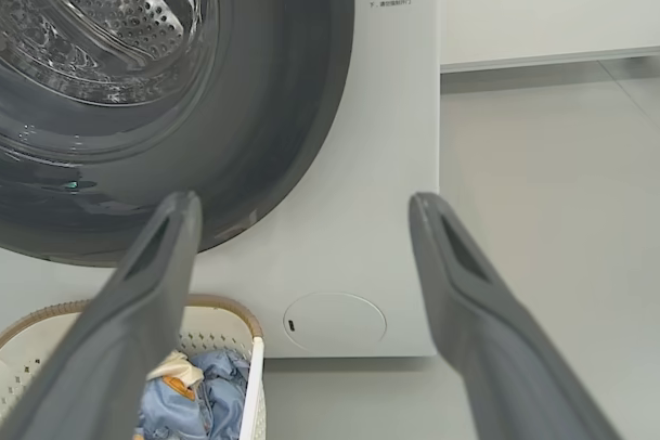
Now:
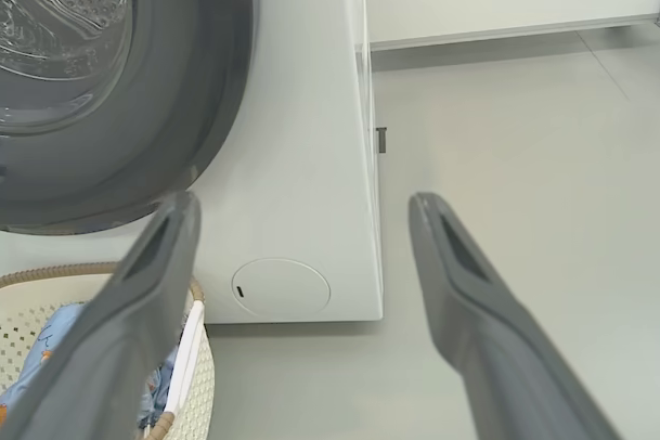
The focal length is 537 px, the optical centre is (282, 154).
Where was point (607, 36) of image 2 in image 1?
[628, 66]
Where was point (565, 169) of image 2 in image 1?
[602, 199]
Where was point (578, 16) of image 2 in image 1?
[603, 46]
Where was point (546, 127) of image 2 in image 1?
[578, 156]
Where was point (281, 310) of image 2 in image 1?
[331, 344]
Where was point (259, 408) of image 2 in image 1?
out of view
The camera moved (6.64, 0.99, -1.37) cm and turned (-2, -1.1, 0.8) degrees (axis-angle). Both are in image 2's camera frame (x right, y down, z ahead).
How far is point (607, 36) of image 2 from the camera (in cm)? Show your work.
In image 1: (628, 66)
Lens distortion: small
Corrected for the turn = (628, 66) rotated by (2, 1.1, -0.8) degrees = (644, 40)
Parallax in x = 644 - 607 = 37 px
Pixels from centre = 644 - 282 = 362 px
Depth = (focal length * move right - pixels from centre * move ahead) / parallax = (537 * 6.64 - 362 * (-1.37)) / 37 = (3565.68 - (-495.94)) / 37 = 4061.62 / 37 = 109.8 cm
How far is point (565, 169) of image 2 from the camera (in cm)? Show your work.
In image 1: (602, 199)
Lens distortion: small
Corrected for the turn = (602, 199) rotated by (2, 1.1, -0.8) degrees = (616, 176)
Parallax in x = 616 - 565 = 51 px
Pixels from centre = 616 - 282 = 334 px
Depth = (focal length * move right - pixels from centre * move ahead) / parallax = (537 * 6.64 - 334 * (-1.37)) / 51 = (3565.68 - (-457.58)) / 51 = 4023.26 / 51 = 78.9 cm
